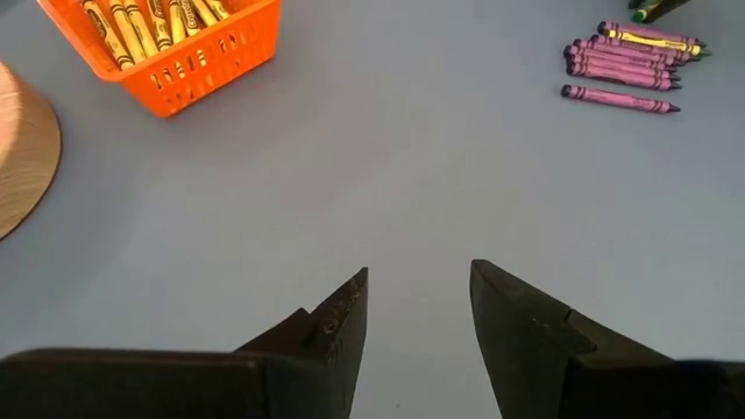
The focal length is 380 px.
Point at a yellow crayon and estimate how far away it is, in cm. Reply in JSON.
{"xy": [107, 29], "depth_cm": 25.0}
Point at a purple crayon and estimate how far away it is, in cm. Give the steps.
Pixel: (583, 93)
Edge pixels: (561, 89), (679, 110)
Size in pixels = √((679 − 561)² + (110 − 89)²) = 120 px
Actual size ≈ 9.5 cm
Depth = focal length × actual size / size in pixels = 380 × 9.5 / 120 = 30.1 cm
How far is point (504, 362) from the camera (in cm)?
8.1
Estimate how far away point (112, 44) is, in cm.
24.6
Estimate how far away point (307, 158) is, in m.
0.242
